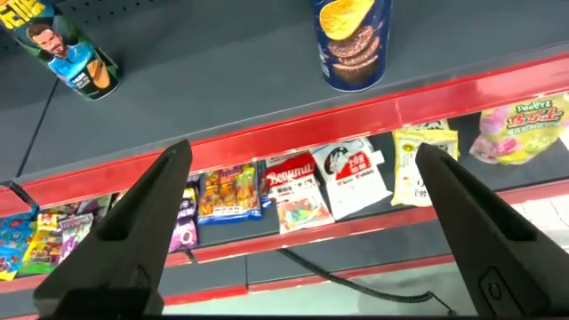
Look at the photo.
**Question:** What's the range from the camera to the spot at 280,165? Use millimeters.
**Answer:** It's 697 mm away.

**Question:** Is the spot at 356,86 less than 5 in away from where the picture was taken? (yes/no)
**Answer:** no

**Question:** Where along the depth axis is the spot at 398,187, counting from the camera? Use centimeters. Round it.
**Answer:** It's roughly 63 cm from the lens.

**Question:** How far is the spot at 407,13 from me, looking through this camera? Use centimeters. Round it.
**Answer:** 33 cm.

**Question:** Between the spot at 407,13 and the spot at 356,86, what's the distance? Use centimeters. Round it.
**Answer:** Around 12 cm, point to point.

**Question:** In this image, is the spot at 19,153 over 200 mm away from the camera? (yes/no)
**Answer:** yes

